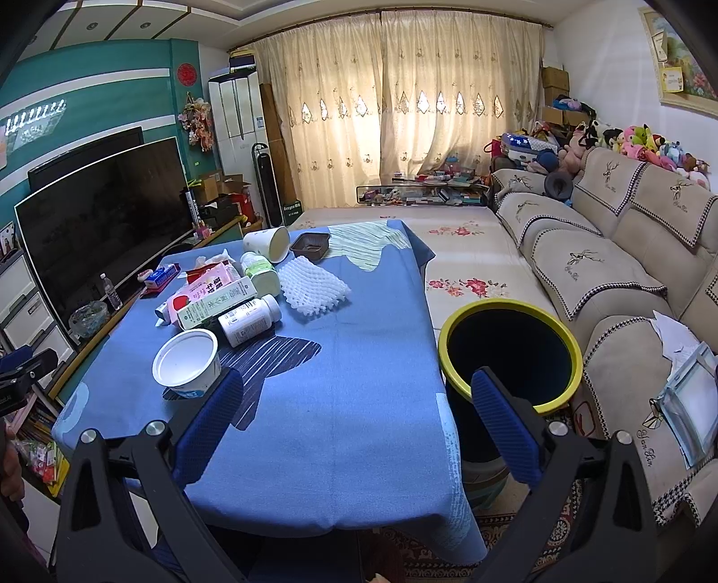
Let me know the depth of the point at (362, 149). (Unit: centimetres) approximately 266.6 centimetres
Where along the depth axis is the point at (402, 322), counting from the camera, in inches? approximately 14.2 inches
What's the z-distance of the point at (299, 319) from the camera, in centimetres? approximately 38.8 centimetres
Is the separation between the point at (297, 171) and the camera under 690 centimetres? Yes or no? yes
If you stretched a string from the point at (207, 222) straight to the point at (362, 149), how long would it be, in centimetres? approximately 174.5 centimetres
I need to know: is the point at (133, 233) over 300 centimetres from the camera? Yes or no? no
